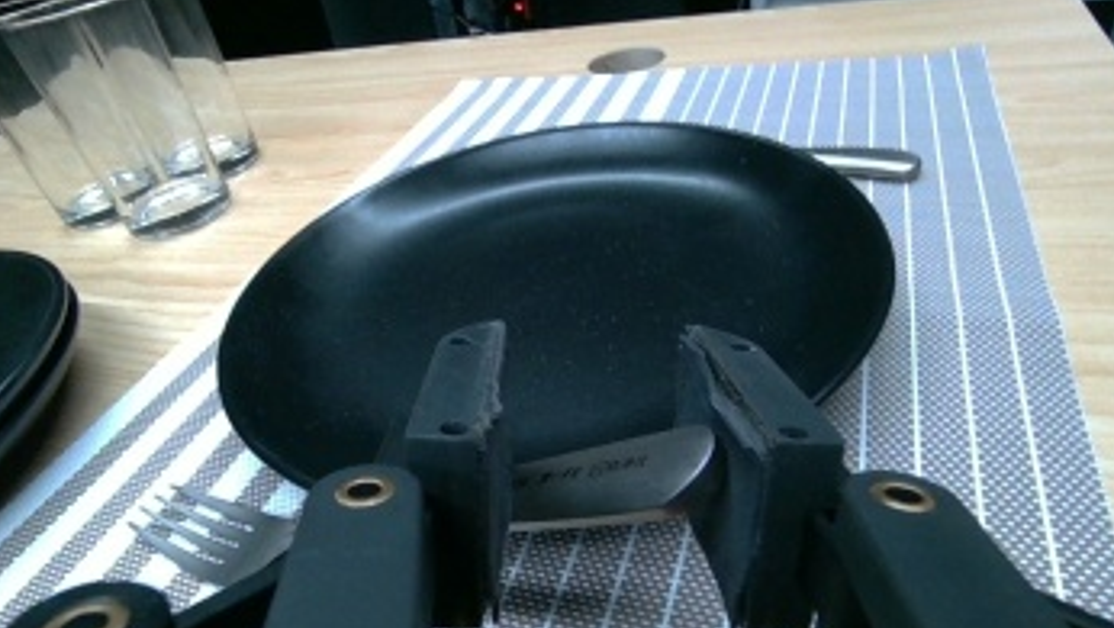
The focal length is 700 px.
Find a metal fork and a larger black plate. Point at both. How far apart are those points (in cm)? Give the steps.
Metal fork: pixel (236, 536), depth: about 19.7 cm
Larger black plate: pixel (600, 233), depth: about 27.1 cm
Gap in the image plane: about 14.8 cm
Depth gap = 27.1 - 19.7 = 7.4 cm
Straight-line distance = sqrt(gap in the image plane^2 + depth gap^2) = sqrt(14.8^2 + 7.4^2) = 16.5 cm
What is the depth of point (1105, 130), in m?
0.280
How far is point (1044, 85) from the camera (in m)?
0.318
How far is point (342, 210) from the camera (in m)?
0.288
